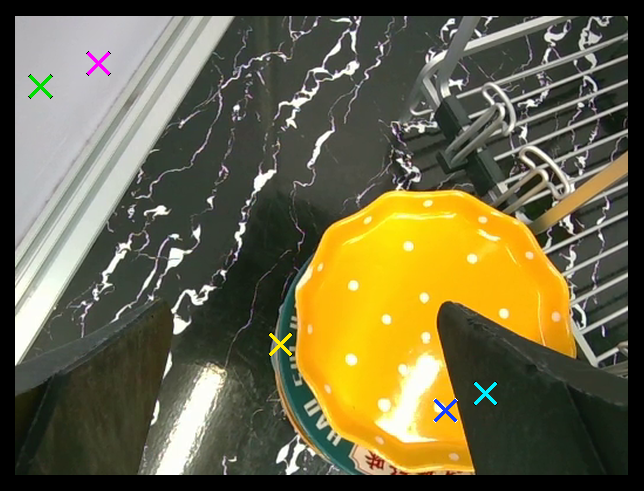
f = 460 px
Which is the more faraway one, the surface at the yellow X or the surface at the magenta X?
The surface at the magenta X.
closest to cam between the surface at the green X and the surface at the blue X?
The surface at the blue X.
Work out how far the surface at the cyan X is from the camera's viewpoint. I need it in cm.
~11.3 cm.
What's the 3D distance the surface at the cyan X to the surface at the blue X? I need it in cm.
~22.2 cm.
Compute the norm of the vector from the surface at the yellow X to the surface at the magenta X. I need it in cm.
~34.2 cm.
